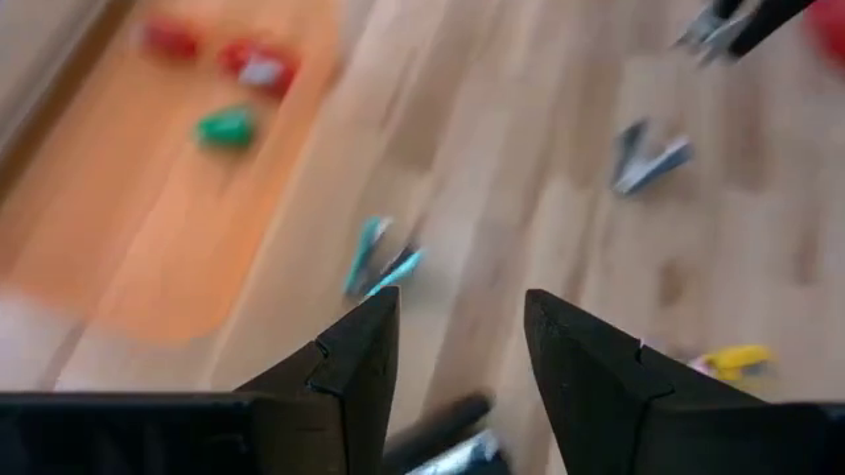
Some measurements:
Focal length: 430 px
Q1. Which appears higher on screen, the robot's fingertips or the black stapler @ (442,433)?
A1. The robot's fingertips.

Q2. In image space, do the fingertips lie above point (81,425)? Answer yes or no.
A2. Yes.

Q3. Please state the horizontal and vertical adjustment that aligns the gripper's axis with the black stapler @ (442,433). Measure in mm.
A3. 0 mm left / 134 mm down.

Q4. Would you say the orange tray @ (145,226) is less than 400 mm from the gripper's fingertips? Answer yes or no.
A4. Yes.

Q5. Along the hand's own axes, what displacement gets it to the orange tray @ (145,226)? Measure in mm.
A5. 206 mm left / 35 mm down / 184 mm forward.

